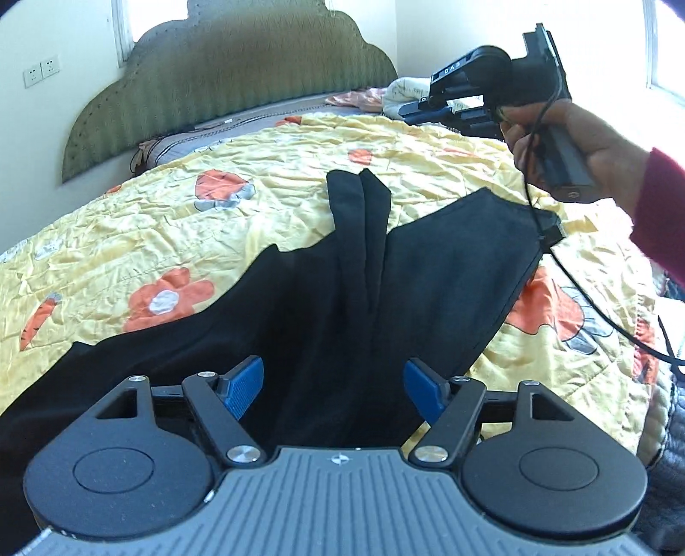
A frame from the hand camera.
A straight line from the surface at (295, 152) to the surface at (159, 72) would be 1.044 m long.
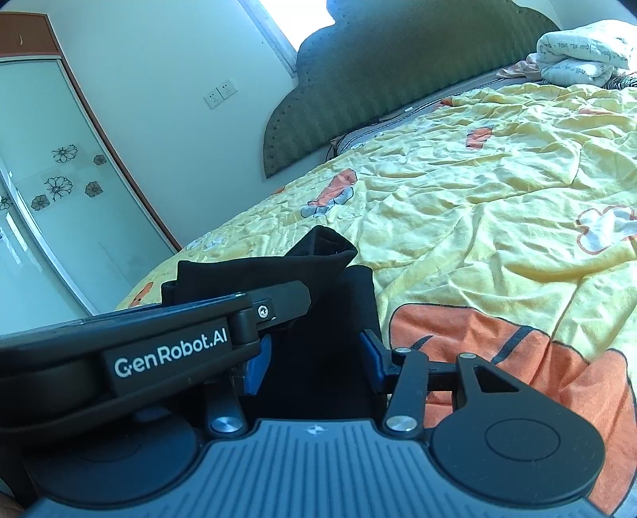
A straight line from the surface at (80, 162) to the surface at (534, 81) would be 2.129 m long.
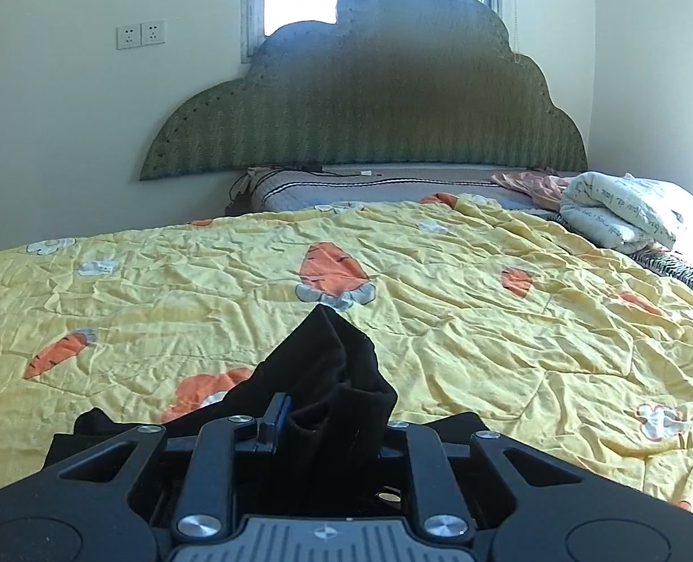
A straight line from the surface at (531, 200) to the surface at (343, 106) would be 0.758 m long.
